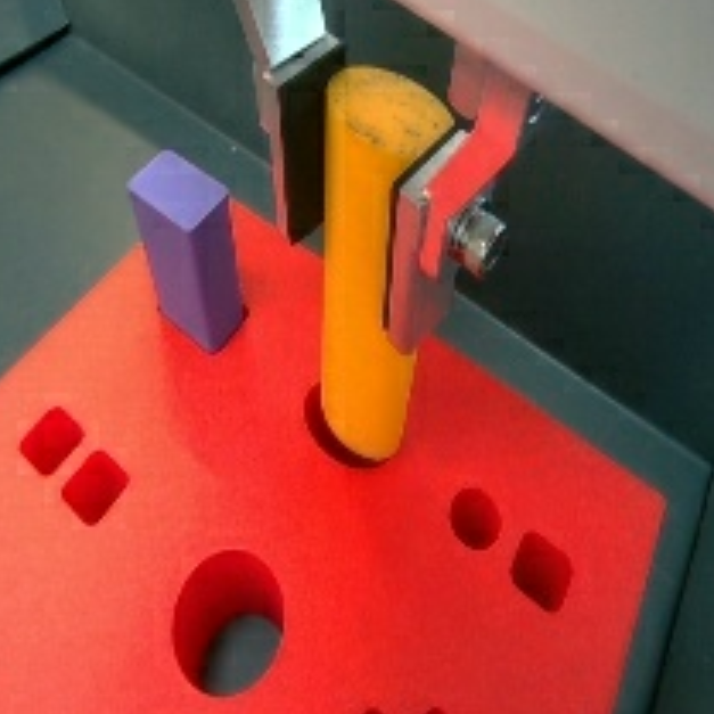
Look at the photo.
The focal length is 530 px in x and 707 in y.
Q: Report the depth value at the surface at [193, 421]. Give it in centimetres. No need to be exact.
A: Roughly 20 cm
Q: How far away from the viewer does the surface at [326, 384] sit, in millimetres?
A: Roughly 183 mm
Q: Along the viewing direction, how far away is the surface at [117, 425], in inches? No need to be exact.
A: Roughly 8 in
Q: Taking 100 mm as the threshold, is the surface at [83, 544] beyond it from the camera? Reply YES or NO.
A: YES
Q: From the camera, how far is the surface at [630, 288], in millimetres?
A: Roughly 257 mm
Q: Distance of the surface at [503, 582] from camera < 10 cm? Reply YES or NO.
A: NO
